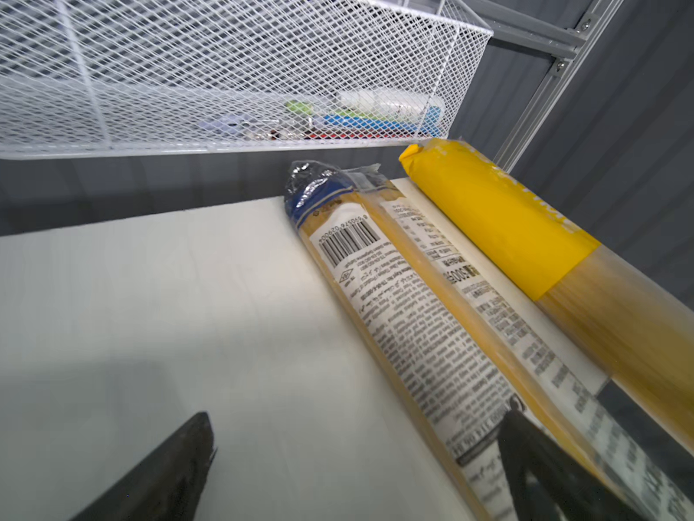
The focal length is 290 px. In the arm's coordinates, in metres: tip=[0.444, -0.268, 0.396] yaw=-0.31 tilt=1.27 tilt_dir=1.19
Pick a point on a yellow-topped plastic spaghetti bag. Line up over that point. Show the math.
Yellow-topped plastic spaghetti bag: pixel (502, 226)
Where the gripper would land: (334, 458)
Offset right in the image: about 0.110 m
Offset up in the image: about 0.130 m
Image right, in the arm's axes = (cos(yaw), sin(yaw)) = (cos(-0.31), sin(-0.31)) = (0.952, -0.305)
Image up, in the arm's axes = (-sin(yaw), cos(yaw)) = (0.305, 0.952)
Move = offset right * image right + offset up * image up = 0.110 * (0.952, -0.305) + 0.130 * (0.305, 0.952) = (0.144, 0.090) m
New position = tip + move = (0.444, -0.268) + (0.144, 0.090) = (0.588, -0.178) m
Distance to move = sqrt(0.144^2 + 0.090^2) = 0.170 m
Lined up before moving (within 0.02 m)? 0.170 >= 0.02, so no
